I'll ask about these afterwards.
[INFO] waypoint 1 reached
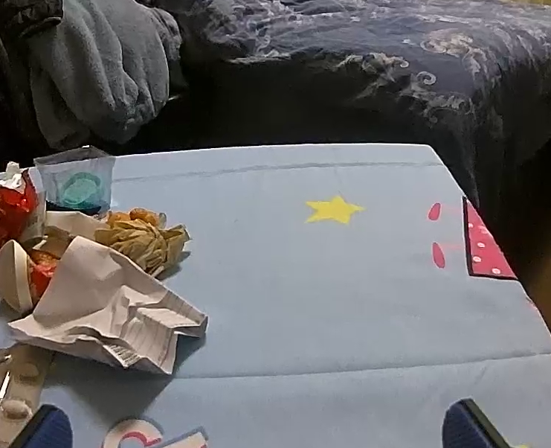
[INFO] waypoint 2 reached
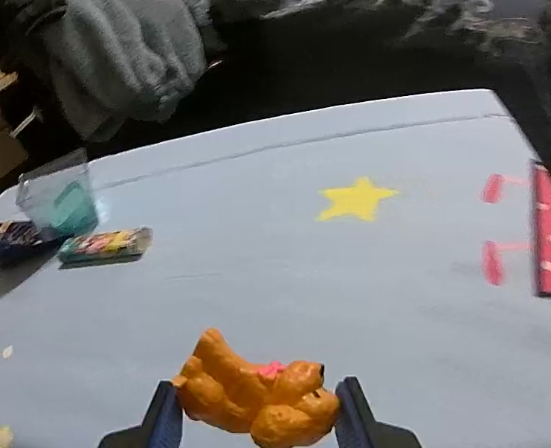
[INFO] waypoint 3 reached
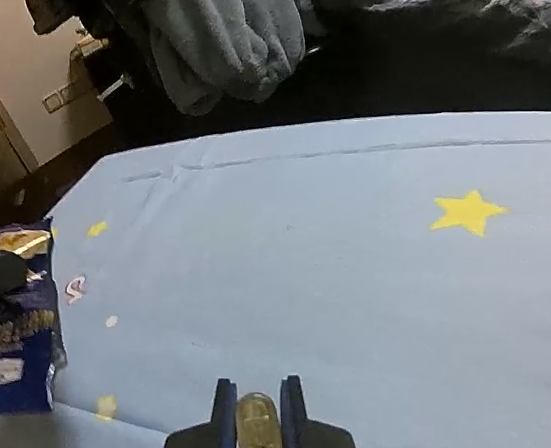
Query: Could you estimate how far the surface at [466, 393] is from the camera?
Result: 18.7 centimeters
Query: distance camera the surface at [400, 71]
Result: 77.6 centimeters
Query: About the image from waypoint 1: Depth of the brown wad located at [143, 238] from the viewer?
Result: 30.7 centimeters
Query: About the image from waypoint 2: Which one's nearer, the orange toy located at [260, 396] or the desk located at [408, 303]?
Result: the orange toy
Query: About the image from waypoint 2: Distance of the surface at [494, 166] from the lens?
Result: 27.5 centimeters
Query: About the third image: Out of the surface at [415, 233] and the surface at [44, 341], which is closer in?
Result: the surface at [44, 341]
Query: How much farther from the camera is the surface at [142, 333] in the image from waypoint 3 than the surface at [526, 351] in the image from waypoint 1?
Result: 4.7 centimeters
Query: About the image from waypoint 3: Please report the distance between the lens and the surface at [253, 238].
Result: 33.0 centimeters
